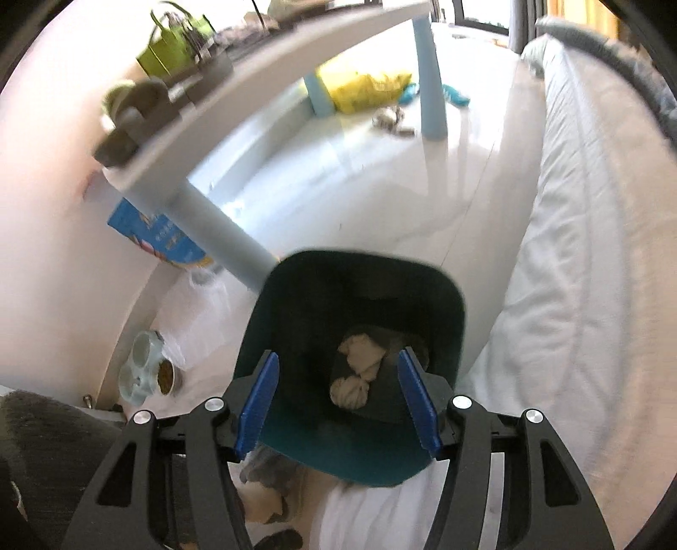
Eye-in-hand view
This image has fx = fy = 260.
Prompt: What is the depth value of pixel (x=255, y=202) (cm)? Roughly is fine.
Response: 79 centimeters

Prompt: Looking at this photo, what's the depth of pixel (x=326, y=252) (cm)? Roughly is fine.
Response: 29 centimeters

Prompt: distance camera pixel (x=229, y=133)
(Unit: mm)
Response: 214 millimeters

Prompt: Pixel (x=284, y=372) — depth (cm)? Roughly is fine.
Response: 36 centimeters

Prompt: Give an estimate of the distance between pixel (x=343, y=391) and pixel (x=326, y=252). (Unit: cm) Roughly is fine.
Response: 29 centimeters

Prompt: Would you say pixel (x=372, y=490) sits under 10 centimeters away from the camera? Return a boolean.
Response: False

